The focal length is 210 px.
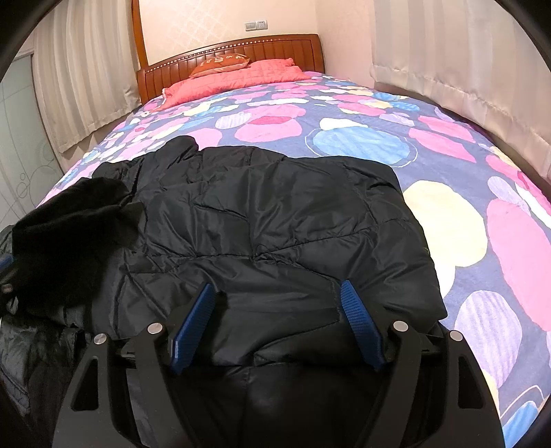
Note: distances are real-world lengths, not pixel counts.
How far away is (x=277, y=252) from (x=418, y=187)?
174 millimetres

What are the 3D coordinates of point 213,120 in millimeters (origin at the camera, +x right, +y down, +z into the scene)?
(-159, -279, 464)

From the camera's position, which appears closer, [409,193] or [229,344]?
[229,344]

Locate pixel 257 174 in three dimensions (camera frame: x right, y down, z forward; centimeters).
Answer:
(-1.6, -4.6, 16.9)

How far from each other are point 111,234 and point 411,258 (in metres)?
0.234

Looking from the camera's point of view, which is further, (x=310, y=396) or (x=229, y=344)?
(x=229, y=344)

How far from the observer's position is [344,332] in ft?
0.300

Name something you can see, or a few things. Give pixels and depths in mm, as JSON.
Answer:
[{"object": "black jacket", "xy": [275, 214], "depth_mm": 146}]

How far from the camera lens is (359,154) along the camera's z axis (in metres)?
0.248

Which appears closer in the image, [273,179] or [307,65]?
[273,179]

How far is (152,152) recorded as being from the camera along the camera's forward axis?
26.6cm

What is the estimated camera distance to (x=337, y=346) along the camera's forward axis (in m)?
0.085

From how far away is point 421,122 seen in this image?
361 mm

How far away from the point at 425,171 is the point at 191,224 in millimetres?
265

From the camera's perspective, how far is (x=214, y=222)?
0.503 ft

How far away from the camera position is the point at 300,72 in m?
1.021

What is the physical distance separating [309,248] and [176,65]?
1.868 meters

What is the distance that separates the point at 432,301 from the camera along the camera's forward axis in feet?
0.287
